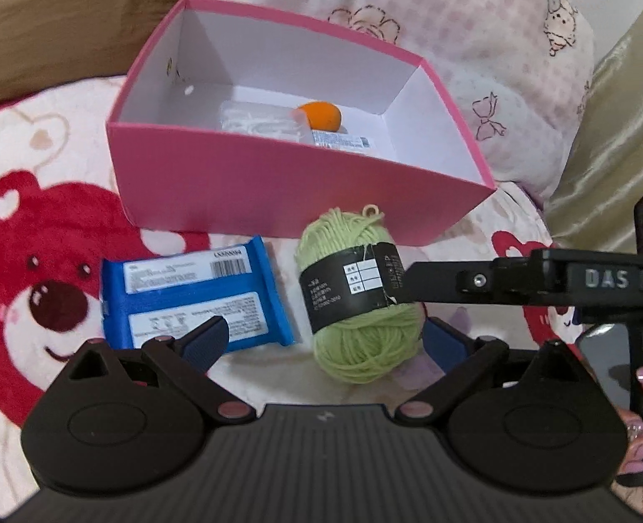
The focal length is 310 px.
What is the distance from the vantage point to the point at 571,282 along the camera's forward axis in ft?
0.282

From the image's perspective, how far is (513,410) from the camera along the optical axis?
5.4cm

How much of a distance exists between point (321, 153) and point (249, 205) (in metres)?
0.067

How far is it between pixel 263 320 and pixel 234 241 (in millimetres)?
74

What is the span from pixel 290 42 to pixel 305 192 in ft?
0.661

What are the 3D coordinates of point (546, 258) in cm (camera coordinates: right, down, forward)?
(8.4, 0.0, 9.4)

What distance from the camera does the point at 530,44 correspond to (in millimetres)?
293

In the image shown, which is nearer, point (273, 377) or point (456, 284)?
point (456, 284)

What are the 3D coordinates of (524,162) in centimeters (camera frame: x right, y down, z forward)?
(32.4, -15.4, 40.1)

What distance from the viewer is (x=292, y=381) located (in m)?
0.208

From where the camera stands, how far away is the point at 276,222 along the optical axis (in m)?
0.234

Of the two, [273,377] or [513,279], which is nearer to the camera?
[513,279]

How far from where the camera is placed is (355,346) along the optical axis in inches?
7.07

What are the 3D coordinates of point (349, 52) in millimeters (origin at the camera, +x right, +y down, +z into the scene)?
(31, -233, 292)

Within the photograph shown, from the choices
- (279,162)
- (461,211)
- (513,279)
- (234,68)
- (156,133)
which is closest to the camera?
(513,279)

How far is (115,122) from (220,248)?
0.131m

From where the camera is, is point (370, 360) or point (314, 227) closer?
point (370, 360)

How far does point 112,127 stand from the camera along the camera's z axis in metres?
0.121

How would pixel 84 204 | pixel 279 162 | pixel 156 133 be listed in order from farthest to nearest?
pixel 84 204, pixel 279 162, pixel 156 133

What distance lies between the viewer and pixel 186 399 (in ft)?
0.203

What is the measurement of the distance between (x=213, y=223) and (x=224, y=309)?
0.222 feet

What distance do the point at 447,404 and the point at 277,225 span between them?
0.197m

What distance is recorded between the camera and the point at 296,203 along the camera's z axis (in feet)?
0.700
